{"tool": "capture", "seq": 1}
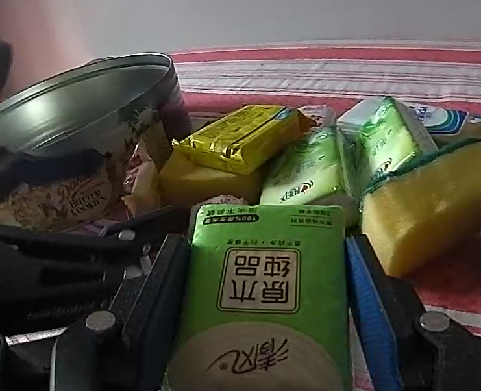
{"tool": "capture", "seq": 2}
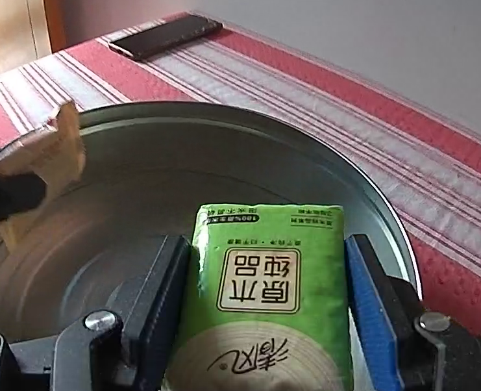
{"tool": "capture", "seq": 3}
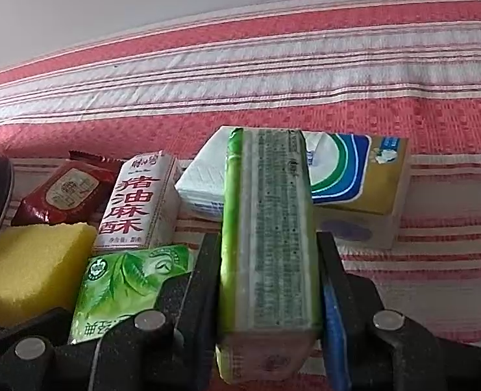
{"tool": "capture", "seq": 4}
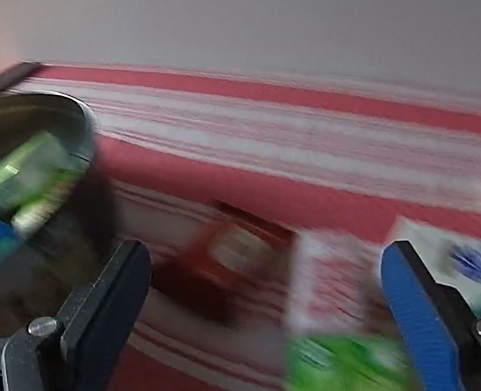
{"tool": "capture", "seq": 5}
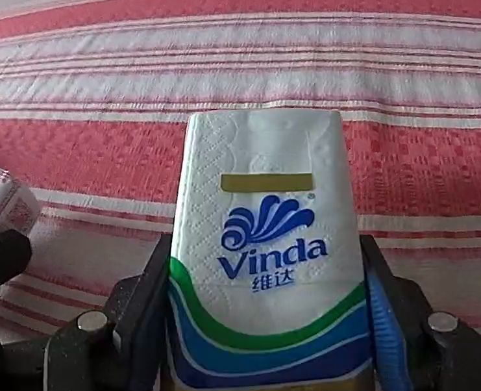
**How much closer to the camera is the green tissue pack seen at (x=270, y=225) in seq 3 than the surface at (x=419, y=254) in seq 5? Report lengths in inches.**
1.5 inches

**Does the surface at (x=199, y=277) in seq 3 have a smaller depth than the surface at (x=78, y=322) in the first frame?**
No

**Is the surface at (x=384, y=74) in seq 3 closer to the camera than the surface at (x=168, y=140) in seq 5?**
No

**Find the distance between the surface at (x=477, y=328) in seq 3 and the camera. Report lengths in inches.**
Around 4.9 inches

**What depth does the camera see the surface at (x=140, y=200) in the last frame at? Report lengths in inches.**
Around 7.2 inches

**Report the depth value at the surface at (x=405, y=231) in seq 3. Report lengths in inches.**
Around 6.6 inches

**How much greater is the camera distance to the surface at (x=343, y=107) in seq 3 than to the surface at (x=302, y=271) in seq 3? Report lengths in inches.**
Around 5.6 inches

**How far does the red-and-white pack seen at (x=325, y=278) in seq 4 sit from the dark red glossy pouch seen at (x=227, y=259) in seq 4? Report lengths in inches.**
Around 2.0 inches

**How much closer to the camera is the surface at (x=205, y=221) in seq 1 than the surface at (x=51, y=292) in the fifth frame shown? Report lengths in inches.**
1.7 inches

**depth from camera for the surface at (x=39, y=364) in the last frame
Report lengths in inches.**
Around 2.8 inches

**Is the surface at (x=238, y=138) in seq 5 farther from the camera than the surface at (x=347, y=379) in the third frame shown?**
Yes

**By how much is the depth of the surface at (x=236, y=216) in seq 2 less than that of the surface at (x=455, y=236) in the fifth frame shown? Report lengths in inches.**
1.2 inches

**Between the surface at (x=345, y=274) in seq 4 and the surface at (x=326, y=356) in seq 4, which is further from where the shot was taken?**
The surface at (x=345, y=274) in seq 4

